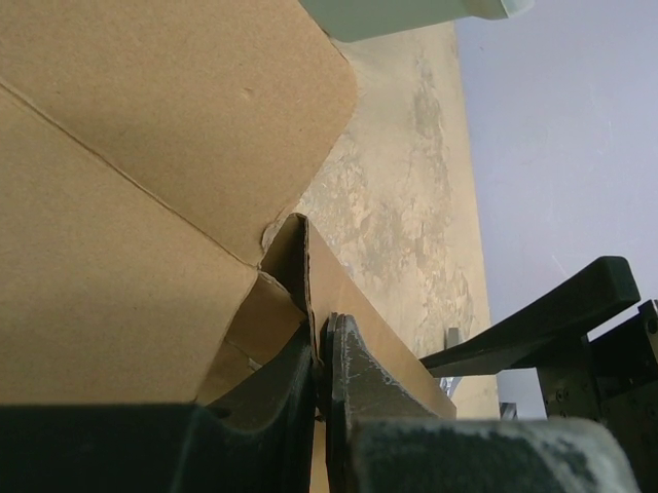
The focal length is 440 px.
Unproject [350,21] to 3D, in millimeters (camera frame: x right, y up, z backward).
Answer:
(12, 129, -251)

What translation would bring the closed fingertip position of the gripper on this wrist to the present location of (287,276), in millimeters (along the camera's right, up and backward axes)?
(-13, 16, 13)

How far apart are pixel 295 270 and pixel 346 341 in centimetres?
3.2

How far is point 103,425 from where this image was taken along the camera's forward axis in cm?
3.4

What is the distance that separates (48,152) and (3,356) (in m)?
0.037

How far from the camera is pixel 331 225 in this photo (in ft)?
0.885

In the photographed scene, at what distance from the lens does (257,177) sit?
0.106 meters

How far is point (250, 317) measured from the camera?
131mm

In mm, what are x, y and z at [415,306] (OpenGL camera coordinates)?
(74, -51, -371)

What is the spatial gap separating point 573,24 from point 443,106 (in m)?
0.218

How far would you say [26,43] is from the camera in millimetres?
80

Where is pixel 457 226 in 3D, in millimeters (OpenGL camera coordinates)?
(142, 22, -481)

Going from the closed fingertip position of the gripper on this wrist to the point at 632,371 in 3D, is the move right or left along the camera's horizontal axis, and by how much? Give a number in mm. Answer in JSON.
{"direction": "right", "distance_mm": 131}

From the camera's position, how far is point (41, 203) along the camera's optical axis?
0.082 m

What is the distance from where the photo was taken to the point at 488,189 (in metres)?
0.603

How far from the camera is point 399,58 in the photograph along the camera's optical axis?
380 mm

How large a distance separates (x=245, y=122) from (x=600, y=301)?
0.155m

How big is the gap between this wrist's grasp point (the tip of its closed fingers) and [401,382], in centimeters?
6.6

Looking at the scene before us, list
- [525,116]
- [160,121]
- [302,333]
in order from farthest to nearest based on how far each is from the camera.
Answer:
[525,116] > [302,333] > [160,121]

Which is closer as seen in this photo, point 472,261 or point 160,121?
point 160,121

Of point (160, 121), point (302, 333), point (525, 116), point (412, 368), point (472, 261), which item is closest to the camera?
point (160, 121)

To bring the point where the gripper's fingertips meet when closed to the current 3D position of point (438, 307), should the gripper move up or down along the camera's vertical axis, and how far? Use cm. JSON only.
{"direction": "down", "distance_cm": 3.3}

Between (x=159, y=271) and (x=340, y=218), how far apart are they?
0.628 ft

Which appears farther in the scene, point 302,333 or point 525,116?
point 525,116

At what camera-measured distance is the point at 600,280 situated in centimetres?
17.3

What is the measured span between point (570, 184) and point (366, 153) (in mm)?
366

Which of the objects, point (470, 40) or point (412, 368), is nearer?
point (412, 368)
